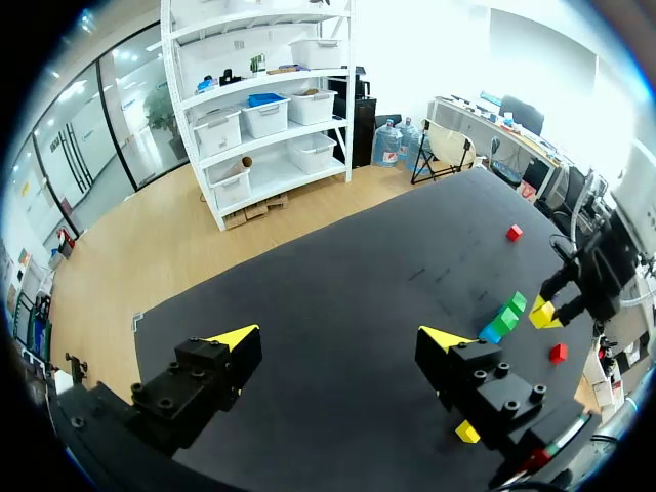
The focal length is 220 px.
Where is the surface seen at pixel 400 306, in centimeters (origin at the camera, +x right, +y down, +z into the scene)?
(9.9, 9.0, 32.5)

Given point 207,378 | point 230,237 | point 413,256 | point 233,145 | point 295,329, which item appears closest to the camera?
point 207,378

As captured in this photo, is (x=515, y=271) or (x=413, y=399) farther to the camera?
(x=515, y=271)

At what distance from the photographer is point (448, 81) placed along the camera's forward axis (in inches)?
71.85

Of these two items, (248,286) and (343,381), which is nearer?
(343,381)

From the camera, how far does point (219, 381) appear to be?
61mm

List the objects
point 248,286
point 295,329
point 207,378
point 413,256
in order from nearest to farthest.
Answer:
point 207,378
point 295,329
point 248,286
point 413,256

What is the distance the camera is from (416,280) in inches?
13.99

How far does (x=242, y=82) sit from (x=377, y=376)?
140.2 centimetres

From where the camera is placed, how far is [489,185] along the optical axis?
0.59m

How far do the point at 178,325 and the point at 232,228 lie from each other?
1288 mm

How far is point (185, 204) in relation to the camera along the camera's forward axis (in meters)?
1.64

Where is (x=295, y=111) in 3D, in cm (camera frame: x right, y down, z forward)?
(-28.4, -94.4, 122.4)

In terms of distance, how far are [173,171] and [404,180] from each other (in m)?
2.83

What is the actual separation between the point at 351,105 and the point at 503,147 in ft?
6.94

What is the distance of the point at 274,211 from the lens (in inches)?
61.12

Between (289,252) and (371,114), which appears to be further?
(371,114)

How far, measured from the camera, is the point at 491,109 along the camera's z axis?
1.71 m

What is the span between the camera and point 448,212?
18.68 inches

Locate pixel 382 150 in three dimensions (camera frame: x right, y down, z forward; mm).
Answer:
(427, -949, 1857)

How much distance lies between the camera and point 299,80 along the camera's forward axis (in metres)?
1.33

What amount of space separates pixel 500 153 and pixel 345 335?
118.71 inches

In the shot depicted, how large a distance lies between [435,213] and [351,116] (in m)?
1.27
